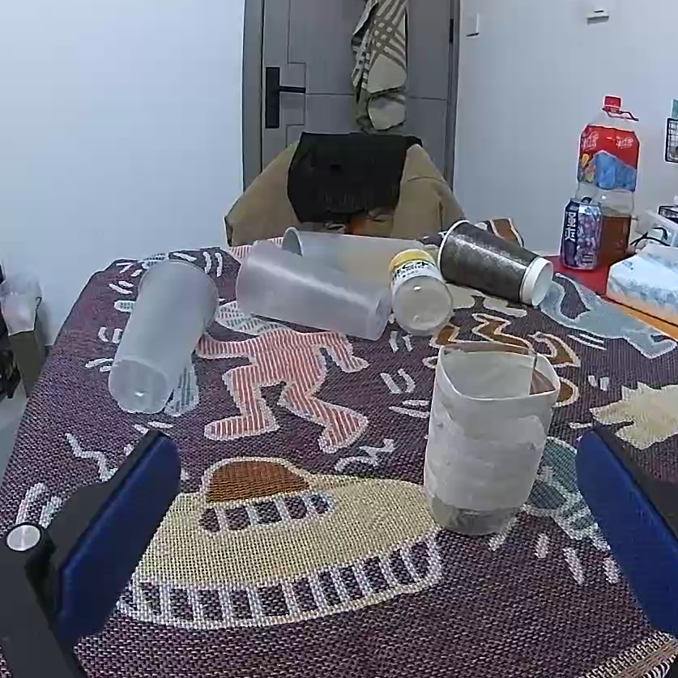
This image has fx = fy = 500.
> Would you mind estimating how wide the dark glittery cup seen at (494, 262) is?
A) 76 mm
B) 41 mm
A)
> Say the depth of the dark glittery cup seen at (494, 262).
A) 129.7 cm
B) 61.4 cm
B)
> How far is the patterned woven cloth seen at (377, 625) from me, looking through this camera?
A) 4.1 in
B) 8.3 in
B)
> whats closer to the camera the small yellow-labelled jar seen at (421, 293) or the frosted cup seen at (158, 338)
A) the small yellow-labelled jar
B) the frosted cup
B)
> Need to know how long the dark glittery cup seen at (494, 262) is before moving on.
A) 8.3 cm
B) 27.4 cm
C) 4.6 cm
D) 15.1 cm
D)
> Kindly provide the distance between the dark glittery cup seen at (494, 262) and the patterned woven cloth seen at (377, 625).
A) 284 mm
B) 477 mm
B)
